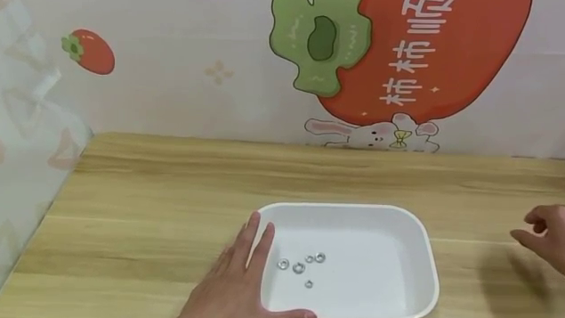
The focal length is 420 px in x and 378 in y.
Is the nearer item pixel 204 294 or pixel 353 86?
pixel 204 294

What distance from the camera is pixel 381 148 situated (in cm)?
74.8

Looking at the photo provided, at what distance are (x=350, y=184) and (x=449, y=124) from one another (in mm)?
199

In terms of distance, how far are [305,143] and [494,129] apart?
325mm

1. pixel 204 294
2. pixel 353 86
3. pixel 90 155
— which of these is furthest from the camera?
pixel 90 155

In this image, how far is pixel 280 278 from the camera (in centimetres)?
59.9

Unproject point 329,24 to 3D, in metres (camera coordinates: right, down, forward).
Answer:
(0.059, -0.189, 0.510)

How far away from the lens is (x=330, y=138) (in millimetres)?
747

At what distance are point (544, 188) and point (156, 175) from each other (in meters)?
0.647

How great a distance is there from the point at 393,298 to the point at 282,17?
430 millimetres

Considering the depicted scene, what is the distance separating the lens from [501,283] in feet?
1.931

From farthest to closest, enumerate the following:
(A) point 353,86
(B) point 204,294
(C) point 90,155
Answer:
(C) point 90,155 > (A) point 353,86 > (B) point 204,294

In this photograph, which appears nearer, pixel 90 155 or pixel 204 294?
pixel 204 294

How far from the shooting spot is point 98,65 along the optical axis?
61.5cm

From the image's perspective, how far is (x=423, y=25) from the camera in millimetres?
515

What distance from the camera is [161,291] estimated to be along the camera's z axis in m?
0.593

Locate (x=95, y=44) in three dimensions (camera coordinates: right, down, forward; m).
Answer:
(-0.259, -0.176, 0.581)

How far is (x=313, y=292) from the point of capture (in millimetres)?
584

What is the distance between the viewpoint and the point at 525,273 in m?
0.595

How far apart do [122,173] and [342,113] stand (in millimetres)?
371

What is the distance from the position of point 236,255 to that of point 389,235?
228 millimetres

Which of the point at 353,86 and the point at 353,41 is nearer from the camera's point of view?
the point at 353,41

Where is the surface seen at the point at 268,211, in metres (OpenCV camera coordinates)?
(-0.018, 0.079, 0.605)
